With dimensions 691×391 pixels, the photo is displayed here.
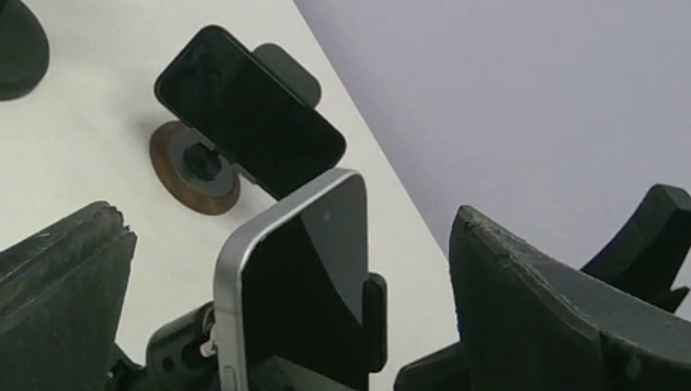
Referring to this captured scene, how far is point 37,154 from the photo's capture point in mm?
444

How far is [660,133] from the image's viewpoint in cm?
74.3

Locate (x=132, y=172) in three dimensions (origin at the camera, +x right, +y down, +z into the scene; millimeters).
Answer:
(-167, -18, 505)

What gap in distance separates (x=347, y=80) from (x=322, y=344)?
2.566 feet

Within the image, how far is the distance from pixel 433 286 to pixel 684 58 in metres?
0.37

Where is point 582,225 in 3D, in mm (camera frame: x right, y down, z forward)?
(278, 34, 793)

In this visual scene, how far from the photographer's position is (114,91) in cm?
53.8

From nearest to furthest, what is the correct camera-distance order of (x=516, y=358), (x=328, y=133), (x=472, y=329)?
(x=516, y=358) < (x=472, y=329) < (x=328, y=133)

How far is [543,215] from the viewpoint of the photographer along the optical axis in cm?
81.5

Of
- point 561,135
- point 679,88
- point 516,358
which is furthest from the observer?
point 561,135

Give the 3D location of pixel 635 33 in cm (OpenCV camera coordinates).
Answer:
(32.6, -18.3, 74.3)

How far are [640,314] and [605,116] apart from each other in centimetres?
73.6

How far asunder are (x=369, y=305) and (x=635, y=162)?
2.101 feet

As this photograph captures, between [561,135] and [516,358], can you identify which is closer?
[516,358]

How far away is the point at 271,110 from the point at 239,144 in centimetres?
3.6

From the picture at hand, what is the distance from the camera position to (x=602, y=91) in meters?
0.77

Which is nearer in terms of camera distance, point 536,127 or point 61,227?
point 61,227

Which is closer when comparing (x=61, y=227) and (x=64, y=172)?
(x=61, y=227)

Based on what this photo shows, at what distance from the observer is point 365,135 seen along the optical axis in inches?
33.86

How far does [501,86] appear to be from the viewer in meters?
0.83

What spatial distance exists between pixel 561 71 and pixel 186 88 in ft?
1.60

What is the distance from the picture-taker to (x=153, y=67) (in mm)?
595

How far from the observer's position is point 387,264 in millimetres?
727
